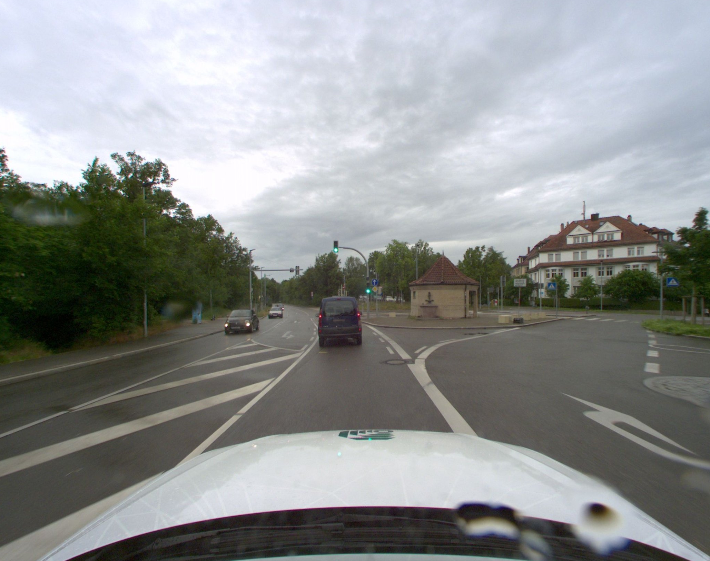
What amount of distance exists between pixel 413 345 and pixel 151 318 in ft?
56.8

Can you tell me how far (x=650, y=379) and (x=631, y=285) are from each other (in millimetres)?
58552

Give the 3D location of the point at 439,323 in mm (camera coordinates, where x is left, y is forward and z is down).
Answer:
(-5350, 20747, 2693)

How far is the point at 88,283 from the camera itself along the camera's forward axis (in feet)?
51.8

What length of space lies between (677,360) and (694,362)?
38cm

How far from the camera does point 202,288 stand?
4341cm

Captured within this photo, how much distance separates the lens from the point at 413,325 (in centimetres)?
1986

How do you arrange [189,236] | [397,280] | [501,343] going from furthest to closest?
1. [397,280]
2. [189,236]
3. [501,343]

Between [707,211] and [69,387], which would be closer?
[69,387]

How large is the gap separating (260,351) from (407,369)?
6088 mm

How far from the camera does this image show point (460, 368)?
25.2ft

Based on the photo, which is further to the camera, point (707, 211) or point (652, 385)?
point (707, 211)

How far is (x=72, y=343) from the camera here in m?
16.7

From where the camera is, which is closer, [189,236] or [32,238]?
[32,238]

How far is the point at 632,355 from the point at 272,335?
14.6 meters

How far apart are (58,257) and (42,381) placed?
10.1 m

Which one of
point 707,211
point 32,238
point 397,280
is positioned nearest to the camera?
point 32,238

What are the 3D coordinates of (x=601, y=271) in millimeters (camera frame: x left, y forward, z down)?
(-44651, 59877, -1500)

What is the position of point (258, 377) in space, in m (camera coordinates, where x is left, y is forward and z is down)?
(2.09, 7.23, 2.10)

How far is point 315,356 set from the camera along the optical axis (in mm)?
9936

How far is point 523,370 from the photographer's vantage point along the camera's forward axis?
7583mm

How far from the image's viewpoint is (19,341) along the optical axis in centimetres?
1227

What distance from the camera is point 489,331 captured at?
17.0 m
